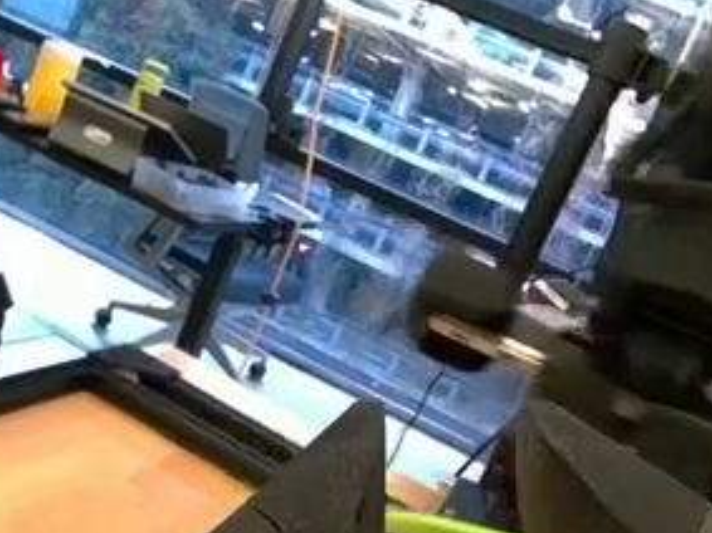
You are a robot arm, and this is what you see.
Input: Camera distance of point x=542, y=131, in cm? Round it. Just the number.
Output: 326
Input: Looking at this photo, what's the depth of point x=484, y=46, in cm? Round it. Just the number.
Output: 330
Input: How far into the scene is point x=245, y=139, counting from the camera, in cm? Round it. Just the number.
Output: 240
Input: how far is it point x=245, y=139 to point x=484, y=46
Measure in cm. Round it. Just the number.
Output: 133
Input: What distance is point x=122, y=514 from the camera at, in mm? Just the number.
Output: 531
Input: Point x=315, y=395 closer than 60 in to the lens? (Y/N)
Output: N
